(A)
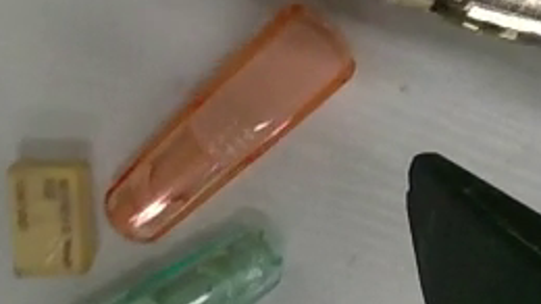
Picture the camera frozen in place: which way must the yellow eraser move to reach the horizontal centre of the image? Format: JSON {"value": "right"}
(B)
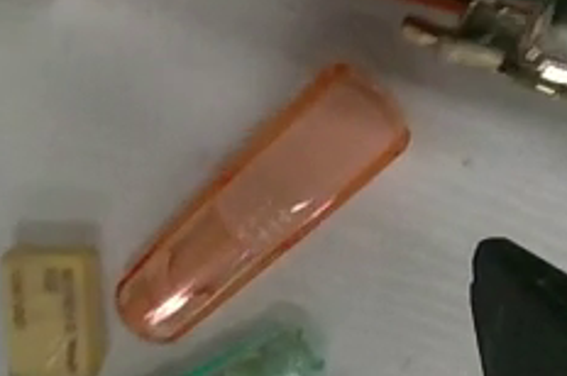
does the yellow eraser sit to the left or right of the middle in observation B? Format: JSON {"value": "left"}
